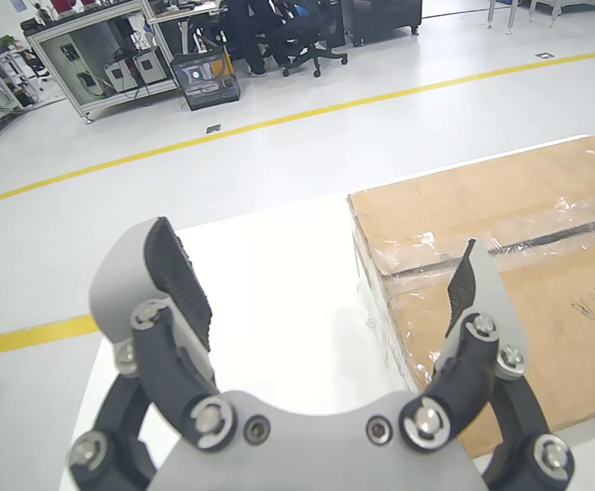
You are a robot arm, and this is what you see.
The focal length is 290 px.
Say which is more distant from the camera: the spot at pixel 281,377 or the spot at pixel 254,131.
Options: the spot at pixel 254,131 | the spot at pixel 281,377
the spot at pixel 254,131
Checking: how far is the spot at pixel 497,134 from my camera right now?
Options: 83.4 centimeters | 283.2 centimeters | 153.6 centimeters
153.6 centimeters
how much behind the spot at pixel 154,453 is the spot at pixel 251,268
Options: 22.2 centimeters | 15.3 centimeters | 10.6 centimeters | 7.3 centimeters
15.3 centimeters
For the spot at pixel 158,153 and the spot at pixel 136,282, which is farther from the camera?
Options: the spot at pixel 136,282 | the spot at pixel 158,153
the spot at pixel 158,153
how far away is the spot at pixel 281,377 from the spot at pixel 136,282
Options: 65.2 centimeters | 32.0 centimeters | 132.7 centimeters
32.0 centimeters
